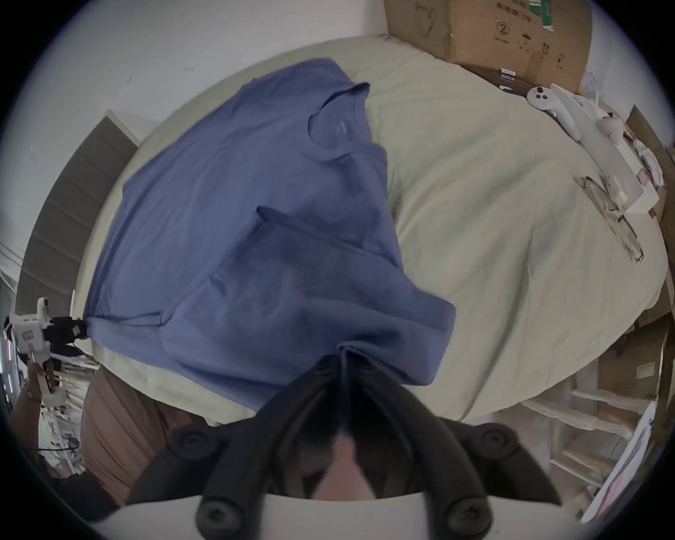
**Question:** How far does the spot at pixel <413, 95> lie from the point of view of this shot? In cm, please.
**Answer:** approx. 20.8 centimeters

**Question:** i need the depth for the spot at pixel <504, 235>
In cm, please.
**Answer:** approx. 12.4 centimeters

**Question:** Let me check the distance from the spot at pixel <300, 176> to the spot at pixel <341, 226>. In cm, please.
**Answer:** approx. 6.9 centimeters

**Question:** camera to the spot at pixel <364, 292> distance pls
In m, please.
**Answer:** approx. 0.130 meters

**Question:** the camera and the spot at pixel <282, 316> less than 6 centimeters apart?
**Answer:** nope

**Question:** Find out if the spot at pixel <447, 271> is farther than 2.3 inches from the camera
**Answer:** yep

